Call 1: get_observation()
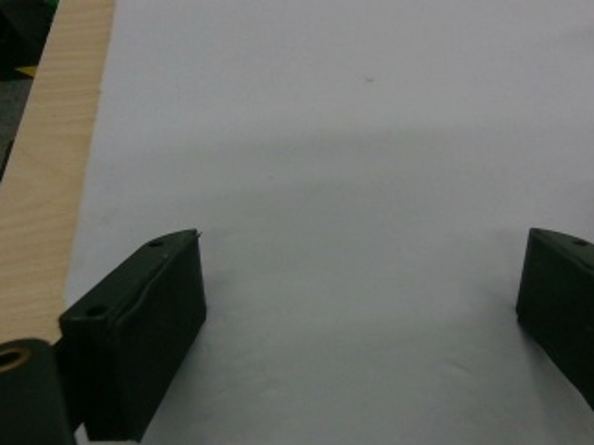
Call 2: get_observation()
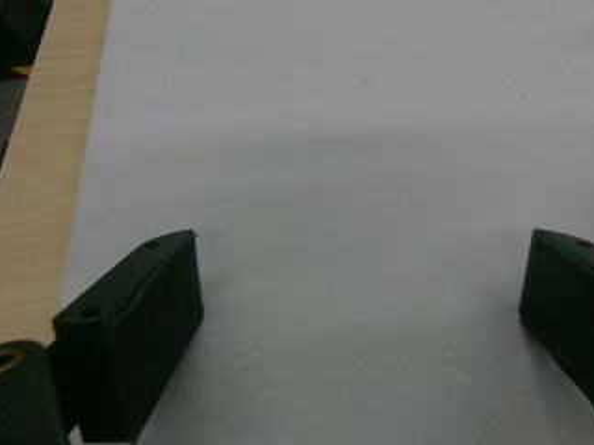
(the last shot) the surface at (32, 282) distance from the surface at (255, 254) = 79 mm
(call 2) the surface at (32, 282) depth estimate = 131 mm
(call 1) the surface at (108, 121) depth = 131 mm
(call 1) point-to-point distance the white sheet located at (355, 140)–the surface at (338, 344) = 61 mm
